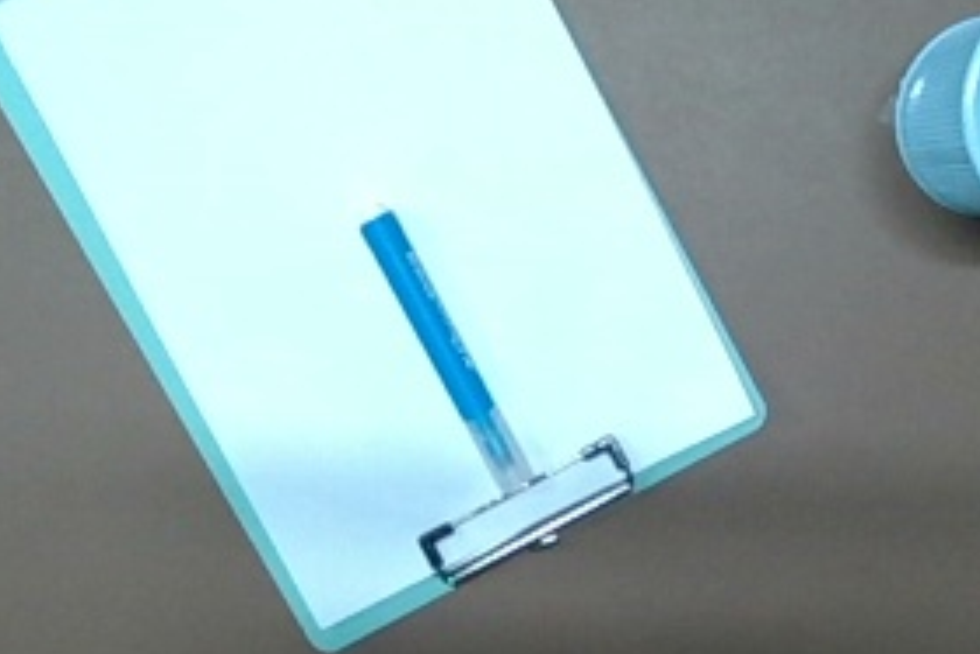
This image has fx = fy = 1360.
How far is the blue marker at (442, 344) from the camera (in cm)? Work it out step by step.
Real span ~ 12.9 cm
Endpoints: (374, 217), (520, 488)
Span in the image = sqrt((520 - 374)**2 + (488 - 217)**2) = 308 px
Distance from the camera = focal length * real span / span in the image = 1360 * 12.9 / 308 = 57.0 cm
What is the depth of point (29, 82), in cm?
56.3
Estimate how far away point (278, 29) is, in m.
0.556
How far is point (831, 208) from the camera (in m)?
0.561
